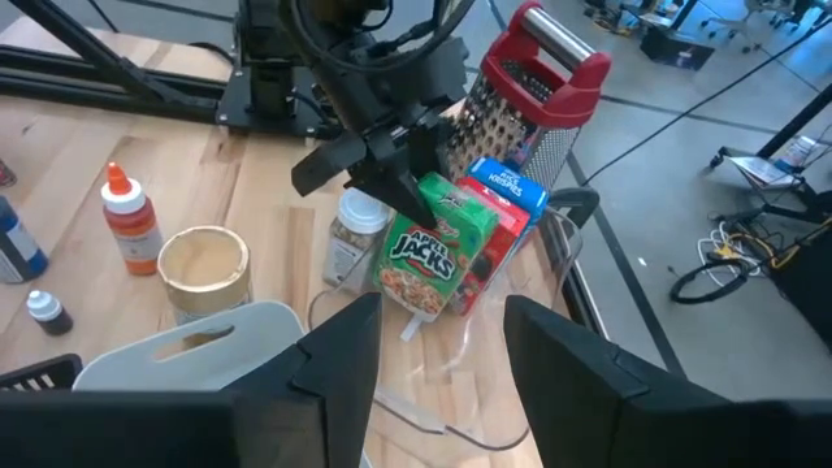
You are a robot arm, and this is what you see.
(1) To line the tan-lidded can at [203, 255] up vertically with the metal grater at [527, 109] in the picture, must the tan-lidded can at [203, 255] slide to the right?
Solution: Yes.
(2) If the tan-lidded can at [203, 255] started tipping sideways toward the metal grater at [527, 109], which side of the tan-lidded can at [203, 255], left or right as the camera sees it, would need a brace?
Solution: Right.
